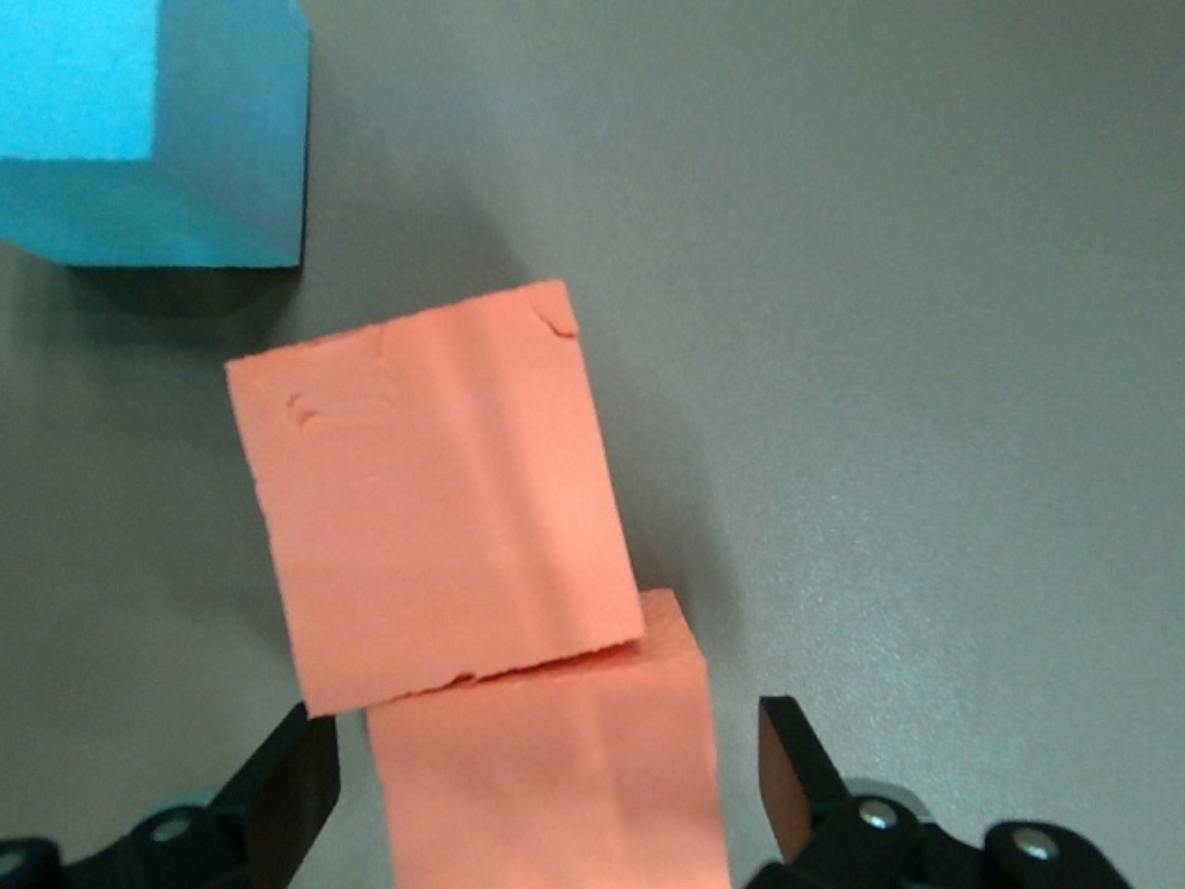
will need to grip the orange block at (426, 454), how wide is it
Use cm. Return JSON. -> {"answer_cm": 5.6}
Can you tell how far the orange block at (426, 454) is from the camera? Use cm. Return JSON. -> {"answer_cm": 11.8}
